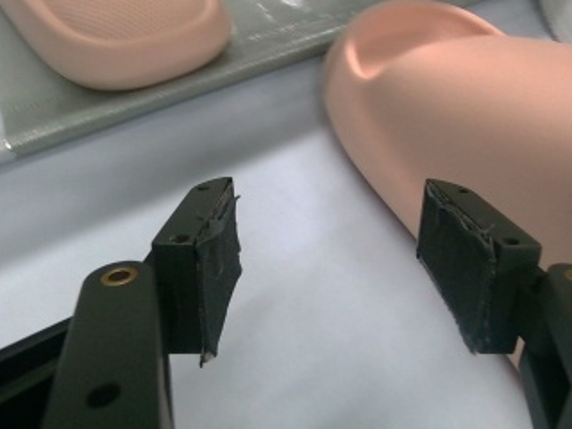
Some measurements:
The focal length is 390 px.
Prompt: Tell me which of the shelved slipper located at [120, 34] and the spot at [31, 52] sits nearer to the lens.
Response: the shelved slipper located at [120, 34]

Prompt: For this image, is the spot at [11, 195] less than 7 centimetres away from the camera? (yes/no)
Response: no

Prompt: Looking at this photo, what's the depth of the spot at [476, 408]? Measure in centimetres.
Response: about 13.3 centimetres

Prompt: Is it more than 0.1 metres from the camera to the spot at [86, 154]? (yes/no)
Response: yes

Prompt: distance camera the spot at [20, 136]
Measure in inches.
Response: about 6.5 inches

